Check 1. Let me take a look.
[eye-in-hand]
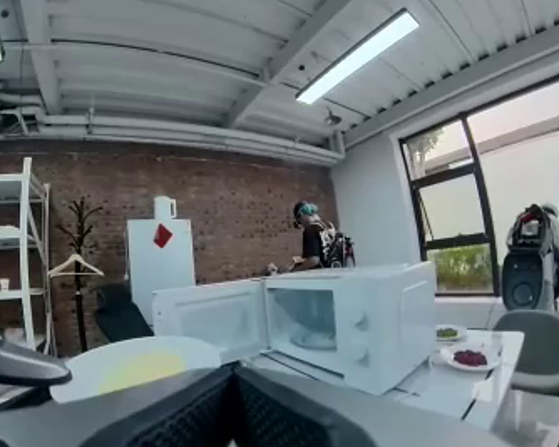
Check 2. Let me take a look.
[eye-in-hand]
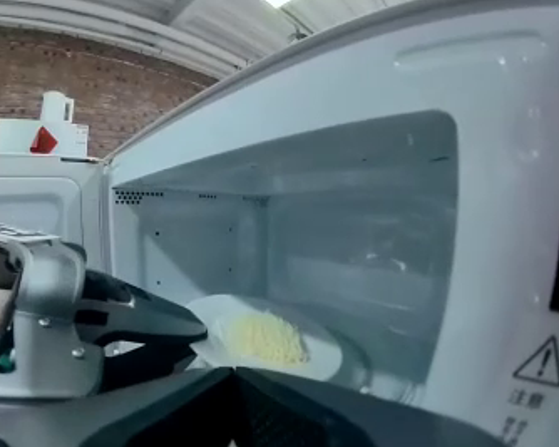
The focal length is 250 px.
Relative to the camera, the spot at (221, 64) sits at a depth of 2.232 m.
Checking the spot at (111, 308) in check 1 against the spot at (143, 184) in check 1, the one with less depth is the spot at (111, 308) in check 1.
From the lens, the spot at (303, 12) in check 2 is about 1.972 m away.
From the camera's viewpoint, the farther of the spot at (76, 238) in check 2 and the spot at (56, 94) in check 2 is the spot at (56, 94) in check 2.
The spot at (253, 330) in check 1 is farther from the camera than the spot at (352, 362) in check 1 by 0.242 m.
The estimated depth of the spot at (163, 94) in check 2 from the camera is 2.046 m.
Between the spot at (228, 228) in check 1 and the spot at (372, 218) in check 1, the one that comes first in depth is the spot at (228, 228) in check 1.
